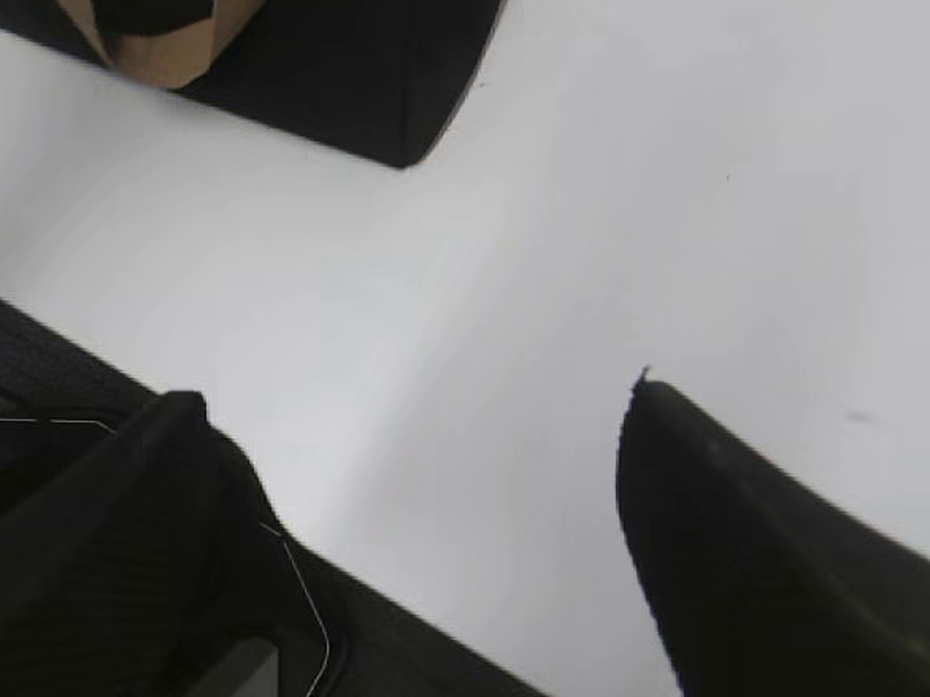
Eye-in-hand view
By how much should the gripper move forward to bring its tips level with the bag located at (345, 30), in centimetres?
22.8
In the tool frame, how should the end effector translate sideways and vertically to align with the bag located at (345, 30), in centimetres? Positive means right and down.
[-2.5, -3.7]
